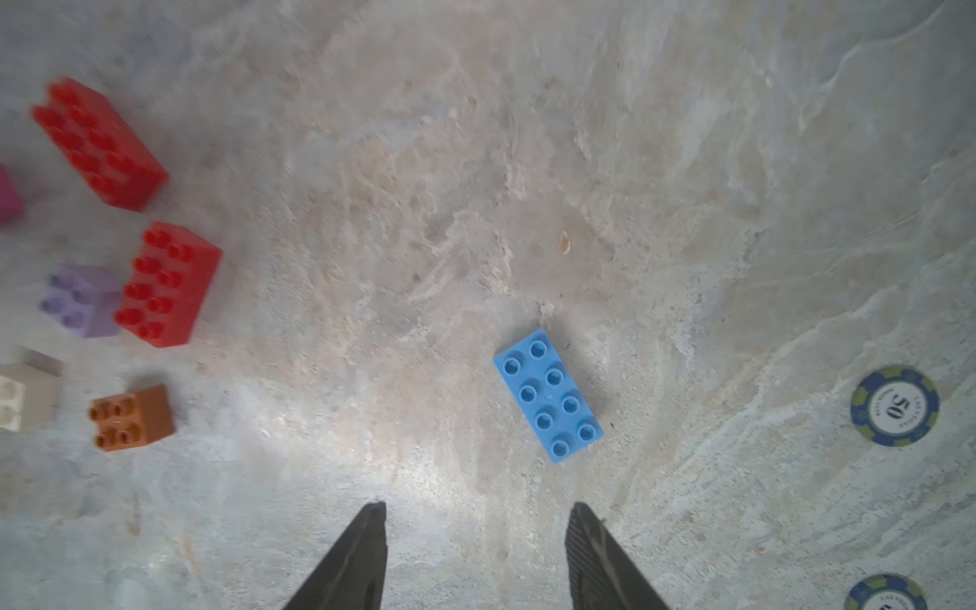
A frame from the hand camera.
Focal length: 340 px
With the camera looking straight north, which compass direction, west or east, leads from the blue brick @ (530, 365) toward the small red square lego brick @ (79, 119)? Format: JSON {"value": "west"}
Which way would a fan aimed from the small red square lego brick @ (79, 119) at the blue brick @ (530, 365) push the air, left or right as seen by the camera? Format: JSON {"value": "right"}
